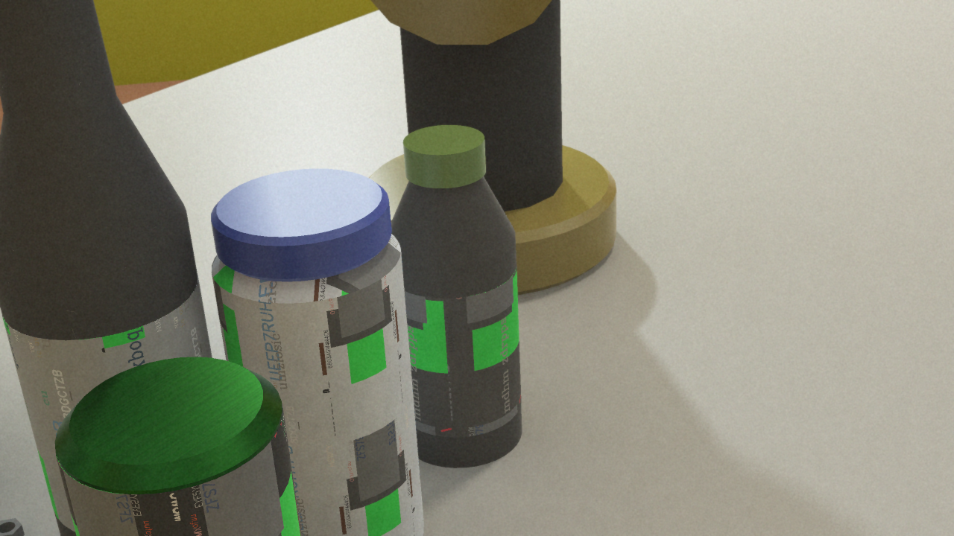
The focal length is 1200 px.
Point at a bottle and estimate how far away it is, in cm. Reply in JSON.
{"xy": [458, 301], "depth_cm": 44.1}
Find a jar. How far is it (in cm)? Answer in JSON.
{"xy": [326, 341], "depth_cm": 36.5}
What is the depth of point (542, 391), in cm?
52.3
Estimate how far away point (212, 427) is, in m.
0.274
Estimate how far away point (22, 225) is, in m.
0.340
